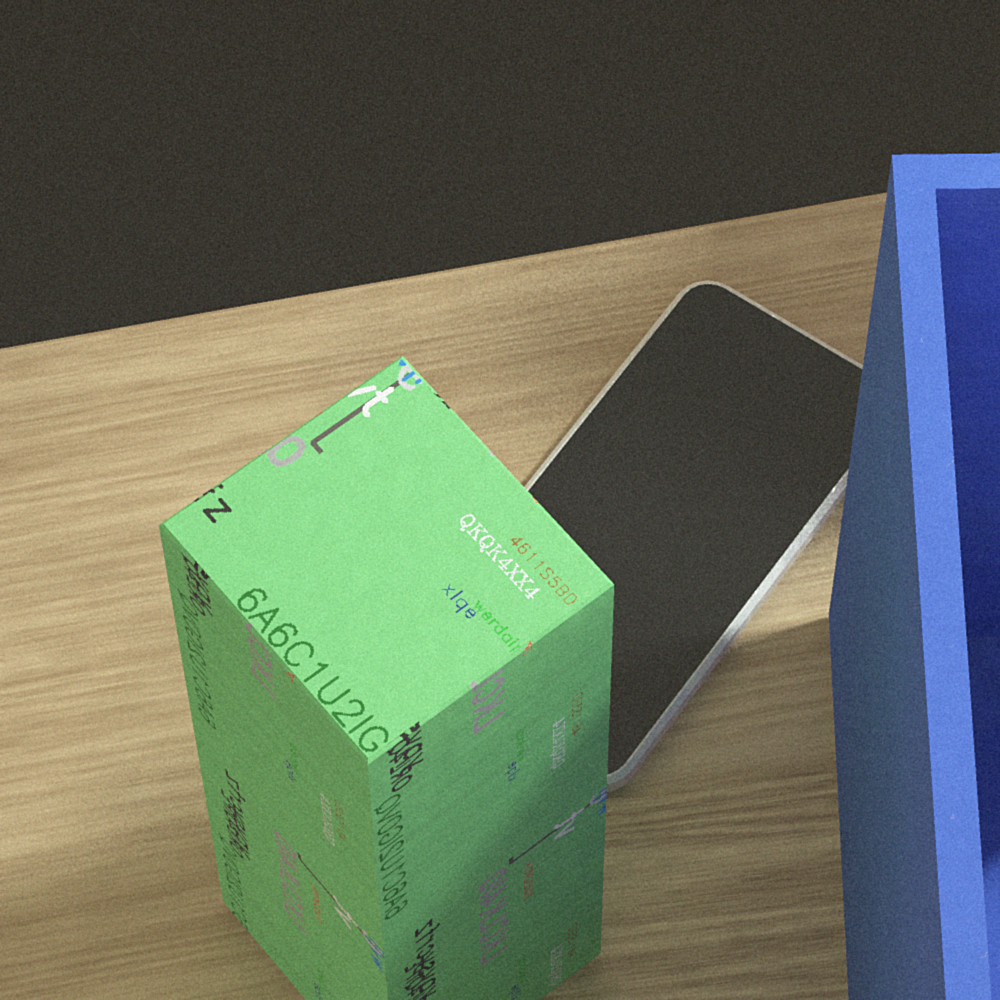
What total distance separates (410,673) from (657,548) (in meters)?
0.245

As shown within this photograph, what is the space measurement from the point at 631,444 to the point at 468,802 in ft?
0.736

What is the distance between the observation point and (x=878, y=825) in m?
0.942

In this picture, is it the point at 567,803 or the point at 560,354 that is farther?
the point at 560,354

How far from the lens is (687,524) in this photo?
1.089 metres

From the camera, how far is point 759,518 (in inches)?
42.91

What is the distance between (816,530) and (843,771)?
3.18 inches

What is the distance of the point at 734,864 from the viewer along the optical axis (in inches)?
41.35

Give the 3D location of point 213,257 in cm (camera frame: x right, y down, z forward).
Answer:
(-15.4, -13.0, 221.6)

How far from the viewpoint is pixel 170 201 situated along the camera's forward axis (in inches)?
87.92

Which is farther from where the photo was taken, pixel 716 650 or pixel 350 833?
pixel 716 650

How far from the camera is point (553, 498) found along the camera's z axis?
1093mm

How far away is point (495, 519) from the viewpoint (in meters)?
0.866

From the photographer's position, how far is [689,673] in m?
1.069

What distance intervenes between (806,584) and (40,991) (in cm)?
22.7

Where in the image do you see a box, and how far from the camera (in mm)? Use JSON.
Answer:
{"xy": [397, 706], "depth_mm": 846}

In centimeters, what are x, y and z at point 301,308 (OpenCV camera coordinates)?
(-5.4, -5.2, 113.1)

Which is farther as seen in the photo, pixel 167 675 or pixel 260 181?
pixel 260 181
